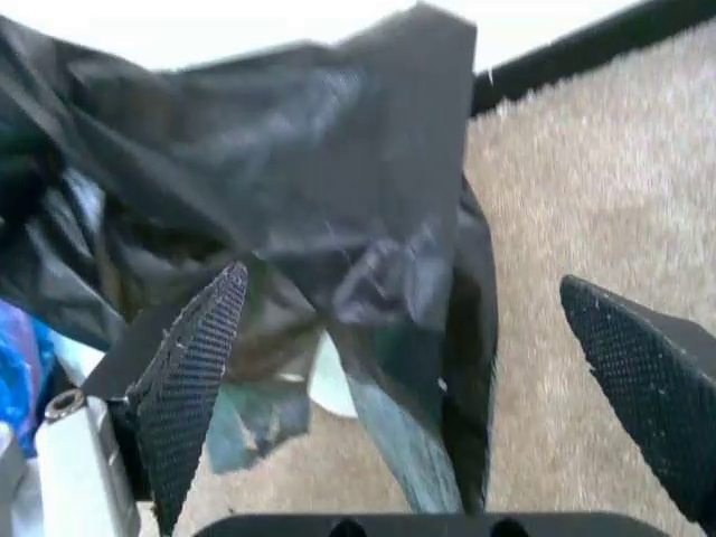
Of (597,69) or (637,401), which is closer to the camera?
(637,401)

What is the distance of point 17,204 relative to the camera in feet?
0.703

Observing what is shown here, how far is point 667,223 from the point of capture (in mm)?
376

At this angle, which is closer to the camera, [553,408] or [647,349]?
[647,349]

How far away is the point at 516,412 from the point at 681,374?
1.025 ft

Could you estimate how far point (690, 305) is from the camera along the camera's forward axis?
0.338 meters

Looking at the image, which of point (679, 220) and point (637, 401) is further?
point (679, 220)

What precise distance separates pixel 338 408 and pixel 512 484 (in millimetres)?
188

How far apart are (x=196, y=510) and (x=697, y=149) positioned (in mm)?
666

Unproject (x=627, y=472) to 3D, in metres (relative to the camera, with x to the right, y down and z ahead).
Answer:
(0.232, 0.129, 0.306)

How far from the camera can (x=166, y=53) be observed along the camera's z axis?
494 millimetres

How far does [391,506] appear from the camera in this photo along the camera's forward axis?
0.373 m

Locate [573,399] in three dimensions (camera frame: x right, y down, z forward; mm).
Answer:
(208, 93, 344)

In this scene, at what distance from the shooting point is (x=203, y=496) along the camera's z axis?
1.512 feet

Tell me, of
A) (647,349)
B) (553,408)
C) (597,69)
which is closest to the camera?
(647,349)

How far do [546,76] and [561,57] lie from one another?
0.076 feet

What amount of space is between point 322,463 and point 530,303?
0.879 ft

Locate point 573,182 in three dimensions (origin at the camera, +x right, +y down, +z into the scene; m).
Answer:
(0.264, -0.079, 0.436)

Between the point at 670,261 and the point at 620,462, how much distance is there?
16.5 centimetres

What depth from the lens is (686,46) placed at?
1.469ft

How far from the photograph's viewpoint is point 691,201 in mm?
375

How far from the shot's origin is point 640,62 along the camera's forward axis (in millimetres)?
465

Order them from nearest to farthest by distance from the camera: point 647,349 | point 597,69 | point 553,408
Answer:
point 647,349
point 553,408
point 597,69
